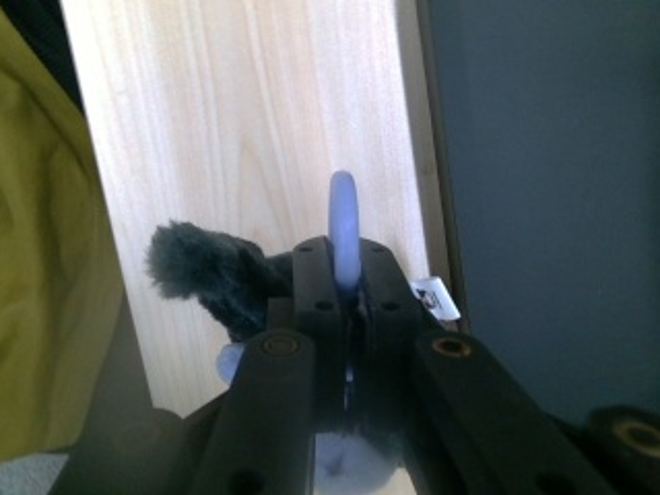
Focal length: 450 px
> What depth does the camera see the spot at pixel (498, 159) at? Report lengths in centimetres.
20 cm
> Calculate the distance from the spot at pixel (298, 359) to the spot at pixel (7, 287). Report lengths in centimetres.
27 cm
> Along the viewing direction, how far away is the spot at pixel (7, 287)? Report lengths in centimetres.
26 cm
